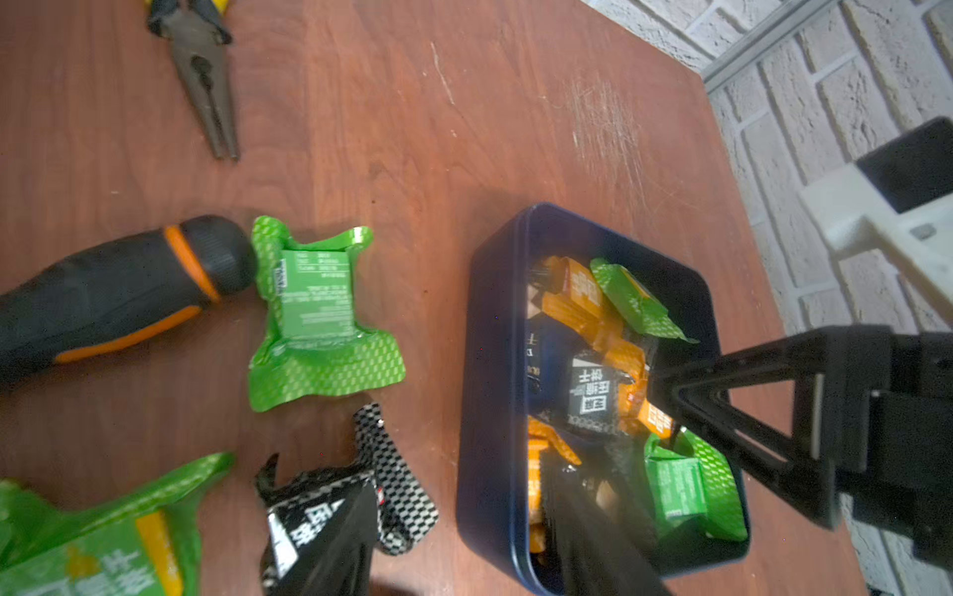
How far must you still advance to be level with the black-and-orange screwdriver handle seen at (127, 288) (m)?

0.071

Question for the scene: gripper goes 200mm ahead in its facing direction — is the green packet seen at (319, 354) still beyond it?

No

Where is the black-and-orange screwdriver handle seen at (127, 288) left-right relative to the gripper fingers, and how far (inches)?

left: 5.9

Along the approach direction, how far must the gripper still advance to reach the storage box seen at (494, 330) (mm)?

110

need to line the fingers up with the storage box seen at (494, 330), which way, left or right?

right

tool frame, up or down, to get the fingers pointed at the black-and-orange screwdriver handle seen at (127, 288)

up

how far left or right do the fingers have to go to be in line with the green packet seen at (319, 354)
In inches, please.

left: 3.1

